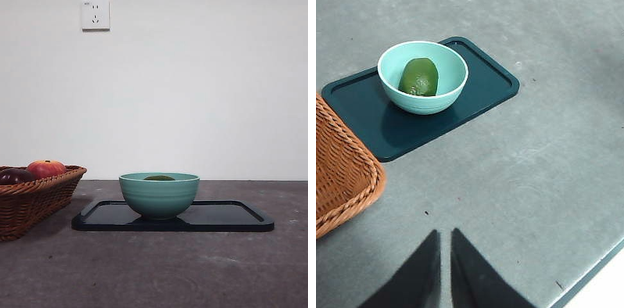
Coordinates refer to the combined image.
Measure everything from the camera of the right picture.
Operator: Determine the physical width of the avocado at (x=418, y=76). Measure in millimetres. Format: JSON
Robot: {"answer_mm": 50}
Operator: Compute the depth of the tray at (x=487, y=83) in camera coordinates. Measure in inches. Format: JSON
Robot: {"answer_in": 21.4}
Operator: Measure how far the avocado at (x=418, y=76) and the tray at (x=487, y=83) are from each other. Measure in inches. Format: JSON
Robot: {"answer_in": 4.8}
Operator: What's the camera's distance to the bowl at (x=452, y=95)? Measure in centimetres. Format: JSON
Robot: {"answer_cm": 46.0}
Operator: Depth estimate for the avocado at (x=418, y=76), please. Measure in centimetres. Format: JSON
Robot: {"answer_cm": 47.4}
